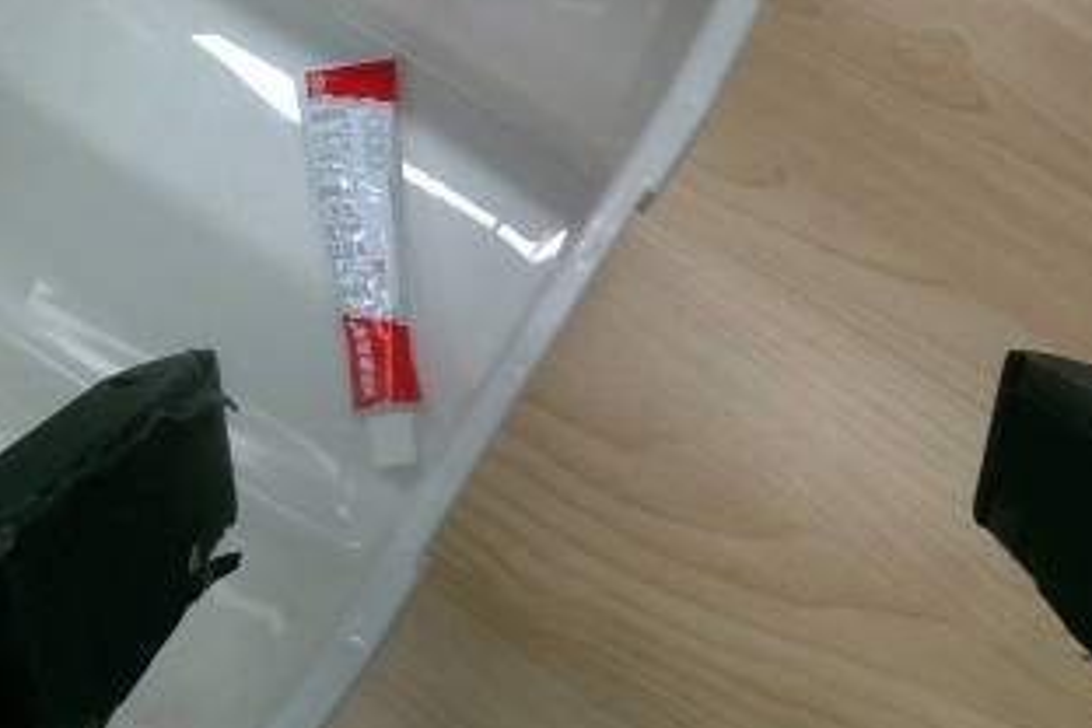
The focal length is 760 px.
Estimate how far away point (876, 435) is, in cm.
25.0
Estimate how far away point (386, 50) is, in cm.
25.5
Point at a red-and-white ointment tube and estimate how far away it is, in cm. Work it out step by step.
Position in the image: (348, 96)
Opposite edges: (348, 63), (379, 464)
Size in pixels = sqrt((379 - 348)^2 + (464 - 63)^2) = 402 px
Physical size: about 13.1 cm
Distance = focal length * physical size / size in pixels = 760 * 13.1 / 402 = 24.8 cm
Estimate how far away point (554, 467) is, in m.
0.246
